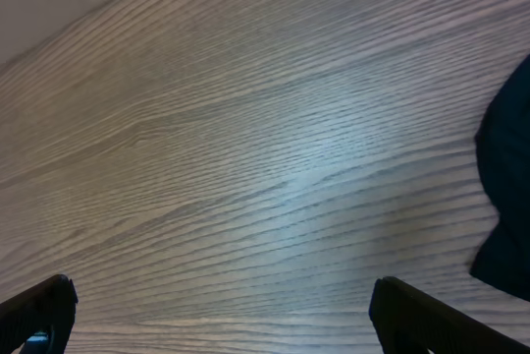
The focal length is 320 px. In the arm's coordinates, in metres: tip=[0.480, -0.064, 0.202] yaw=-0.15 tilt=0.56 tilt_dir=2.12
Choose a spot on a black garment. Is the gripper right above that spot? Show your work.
Black garment: at (505, 265)
Going straight down, the gripper lands at: (310, 211)
Offset right in the picture ≈ 0.140 m
Offset up in the picture ≈ -0.032 m
Picture right, in the arm's axes = (cos(yaw), sin(yaw)) = (cos(-0.15), sin(-0.15)) = (0.989, -0.149)
Picture up, in the arm's axes = (-sin(yaw), cos(yaw)) = (0.149, 0.989)
Move = offset right × picture right + offset up × picture up = 0.140 × (0.989, -0.149) + (-0.032) × (0.149, 0.989) = (0.134, -0.053) m
Target = tip + move = (0.480, -0.064) + (0.134, -0.053) = (0.614, -0.117) m
Length of the move = √(0.134² + (-0.053)²) = 0.144 m
Lined up (within 0.02 m)? 0.144 ≥ 0.02, so no
